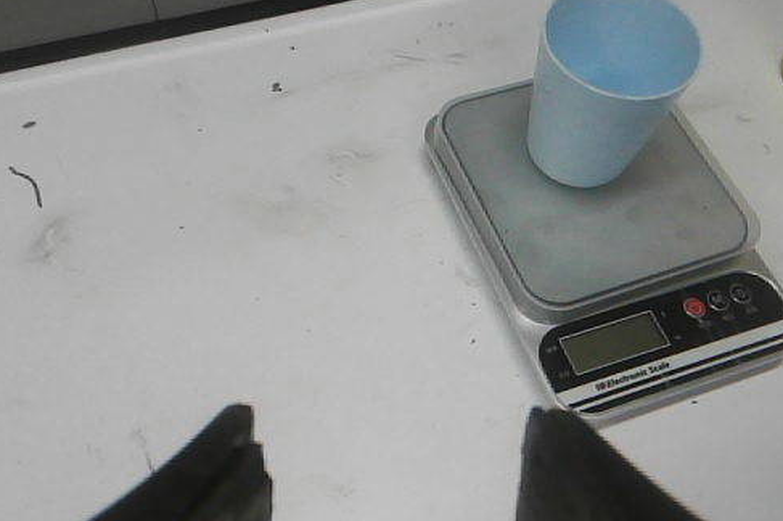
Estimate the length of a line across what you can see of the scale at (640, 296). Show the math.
Real size ≈ 14.7 cm
Edges: (497, 289), (726, 175)
Size in pixels = √((726 - 497)² + (289 - 175)²) = 256 px
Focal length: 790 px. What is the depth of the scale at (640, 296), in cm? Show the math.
Distance = focal length × real size / size in pixels = 790 × 14.7 / 256 = 45.4 cm
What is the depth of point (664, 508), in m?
0.089
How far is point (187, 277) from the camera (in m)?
0.425
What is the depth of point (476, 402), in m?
0.401
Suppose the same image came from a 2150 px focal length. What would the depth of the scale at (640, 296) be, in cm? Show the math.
Distance = focal length × real size / size in pixels = 2150 × 14.7 / 256 = 123.5 cm
